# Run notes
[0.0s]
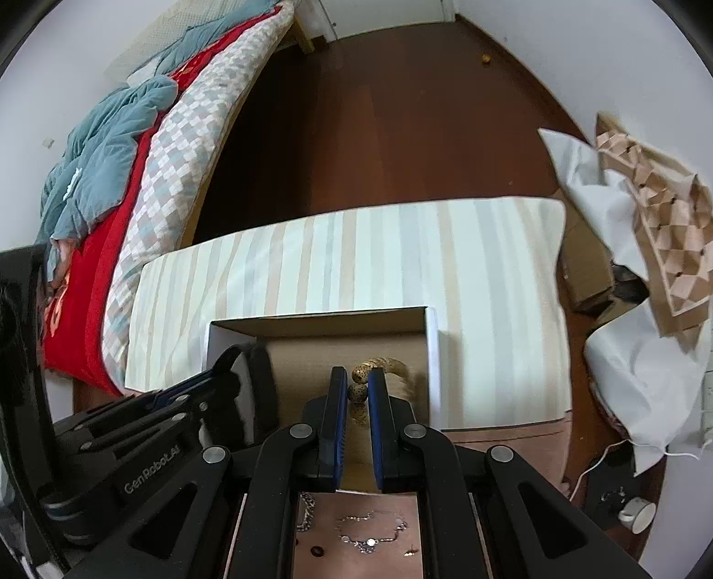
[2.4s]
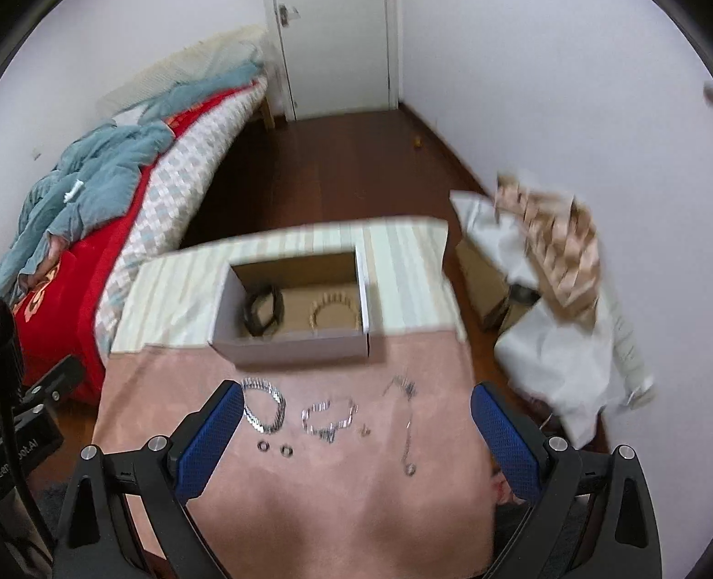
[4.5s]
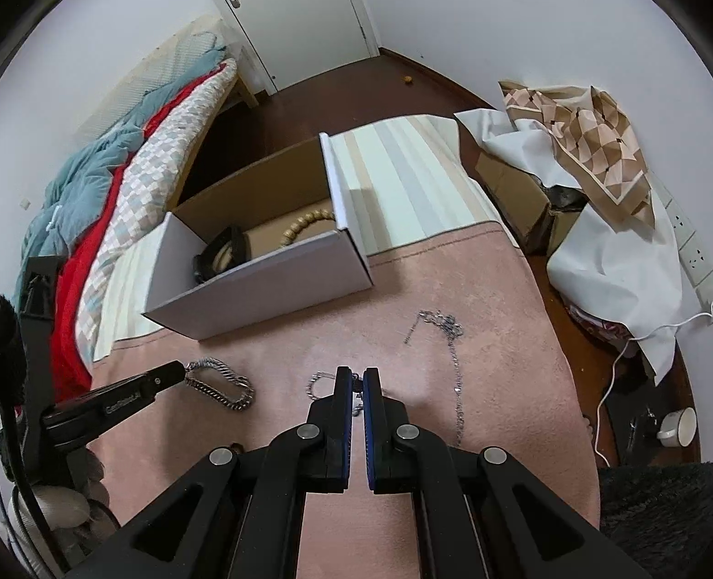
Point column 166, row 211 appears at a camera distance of 0.551 m.
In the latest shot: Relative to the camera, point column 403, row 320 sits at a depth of 0.197 m.
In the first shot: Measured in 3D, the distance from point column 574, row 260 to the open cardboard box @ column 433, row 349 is 0.575 m.
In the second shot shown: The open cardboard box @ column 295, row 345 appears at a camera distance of 0.300 m.
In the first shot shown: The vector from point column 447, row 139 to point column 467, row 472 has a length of 1.014 m.
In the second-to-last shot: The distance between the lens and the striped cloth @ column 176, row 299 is 0.417 m.
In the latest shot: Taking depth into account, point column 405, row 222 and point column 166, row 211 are 0.606 m apart.
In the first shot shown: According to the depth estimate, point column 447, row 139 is 0.847 m from the camera.
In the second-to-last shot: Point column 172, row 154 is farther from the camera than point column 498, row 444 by 0.649 m.
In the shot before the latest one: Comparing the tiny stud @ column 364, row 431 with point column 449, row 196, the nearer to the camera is the tiny stud @ column 364, row 431.
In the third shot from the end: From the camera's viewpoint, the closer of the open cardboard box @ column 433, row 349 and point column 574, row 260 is the open cardboard box @ column 433, row 349.
